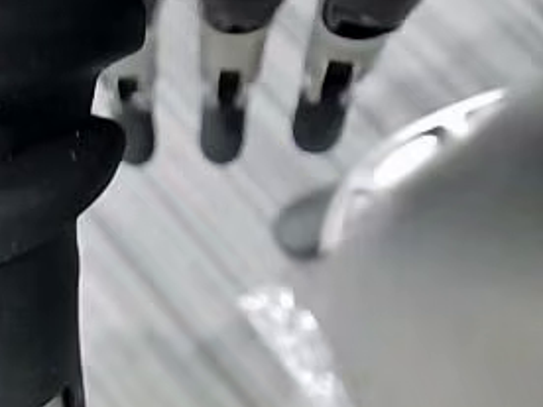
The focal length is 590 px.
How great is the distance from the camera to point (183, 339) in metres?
0.57

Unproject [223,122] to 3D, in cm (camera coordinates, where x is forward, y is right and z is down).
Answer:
(16.8, -1.4, -2.2)

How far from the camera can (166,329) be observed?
57.2 cm

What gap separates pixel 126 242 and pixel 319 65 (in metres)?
0.46

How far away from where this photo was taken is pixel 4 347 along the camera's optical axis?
0.216ft

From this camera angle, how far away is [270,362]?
571 millimetres

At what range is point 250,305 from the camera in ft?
1.89

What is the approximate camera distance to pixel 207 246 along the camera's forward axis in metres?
0.58

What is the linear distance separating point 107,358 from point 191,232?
0.499 ft

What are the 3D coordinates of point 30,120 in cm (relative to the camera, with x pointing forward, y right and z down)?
(6.1, -2.6, -0.9)

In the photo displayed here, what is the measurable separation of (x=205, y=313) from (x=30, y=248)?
522mm

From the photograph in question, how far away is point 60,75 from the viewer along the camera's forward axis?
2.44 inches

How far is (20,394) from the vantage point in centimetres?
7.0

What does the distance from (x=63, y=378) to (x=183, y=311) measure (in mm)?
507

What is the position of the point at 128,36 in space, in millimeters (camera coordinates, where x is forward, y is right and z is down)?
(74, -18, -21)

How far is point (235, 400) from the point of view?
0.57 meters
